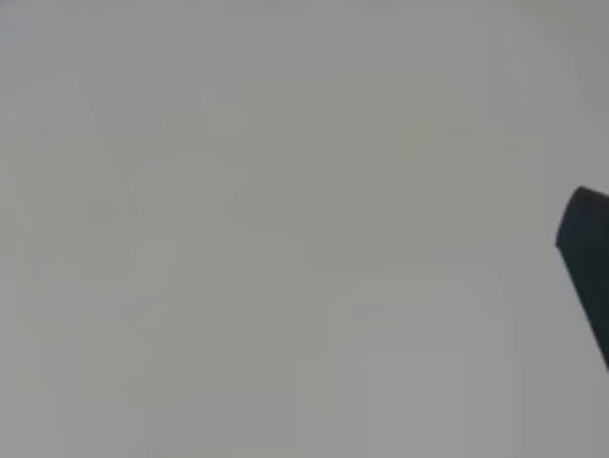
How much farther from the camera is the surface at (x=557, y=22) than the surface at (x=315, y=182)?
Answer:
12.2 cm
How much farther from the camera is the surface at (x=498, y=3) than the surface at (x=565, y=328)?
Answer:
17.5 cm
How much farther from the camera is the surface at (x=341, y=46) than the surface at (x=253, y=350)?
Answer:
15.1 cm
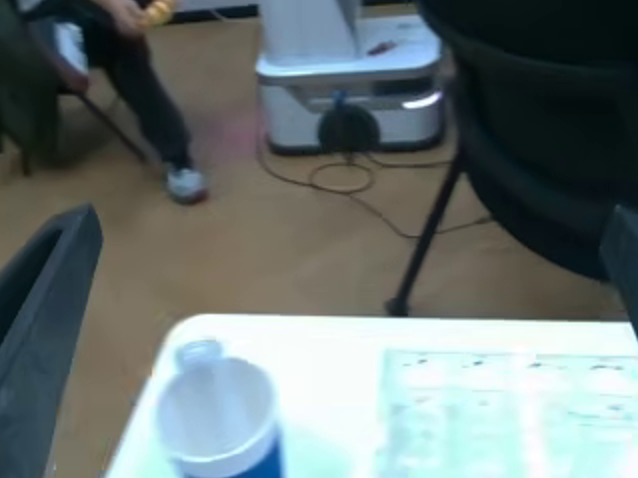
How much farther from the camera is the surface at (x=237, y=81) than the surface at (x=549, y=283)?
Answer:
109.4 cm
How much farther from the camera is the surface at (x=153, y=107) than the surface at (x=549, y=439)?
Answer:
148.1 cm
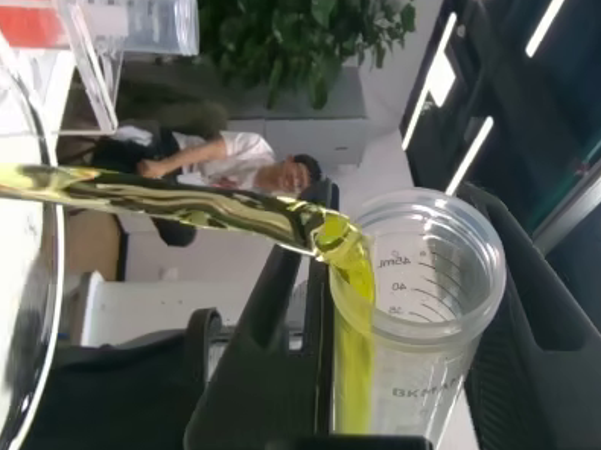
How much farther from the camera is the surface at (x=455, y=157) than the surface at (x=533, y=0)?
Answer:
126.5 cm
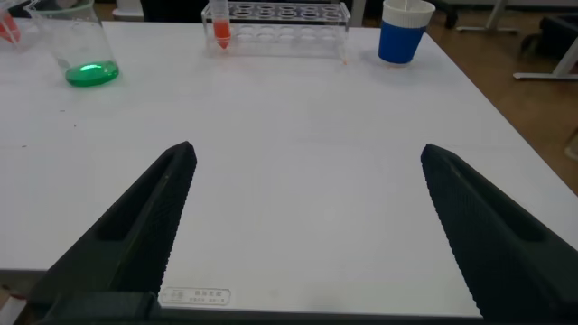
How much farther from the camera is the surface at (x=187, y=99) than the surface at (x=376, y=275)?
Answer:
18.1 cm
